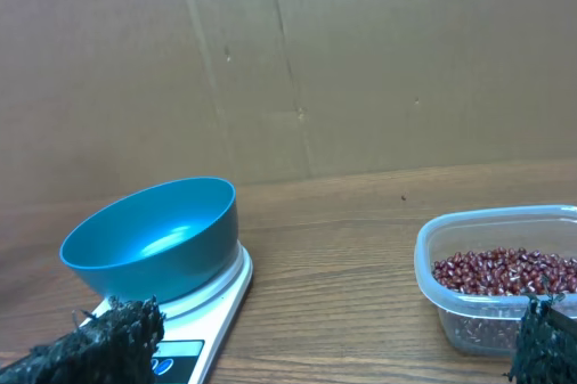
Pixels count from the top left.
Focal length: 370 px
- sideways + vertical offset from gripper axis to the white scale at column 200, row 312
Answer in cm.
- left 13.6 cm, down 18.3 cm
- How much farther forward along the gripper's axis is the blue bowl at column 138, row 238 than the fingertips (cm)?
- 28.8 cm
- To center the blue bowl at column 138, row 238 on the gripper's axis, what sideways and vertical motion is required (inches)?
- left 9.4 in, down 6.4 in
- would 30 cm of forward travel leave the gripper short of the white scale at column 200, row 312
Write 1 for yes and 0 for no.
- 0
